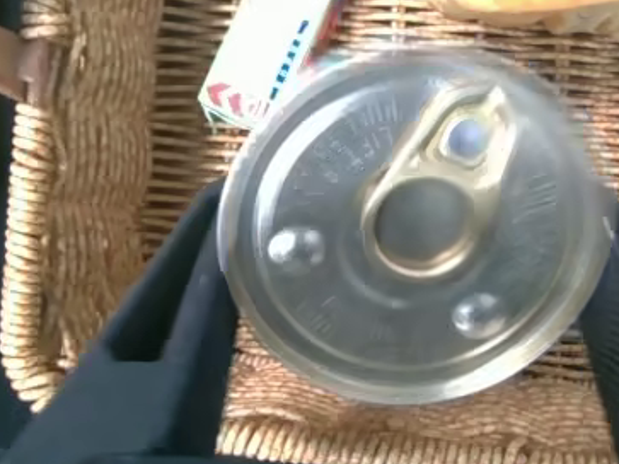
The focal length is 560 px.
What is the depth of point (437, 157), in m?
0.091
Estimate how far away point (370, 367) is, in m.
0.101
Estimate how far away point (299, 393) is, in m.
0.169
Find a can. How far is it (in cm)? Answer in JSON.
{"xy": [413, 222], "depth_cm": 9.3}
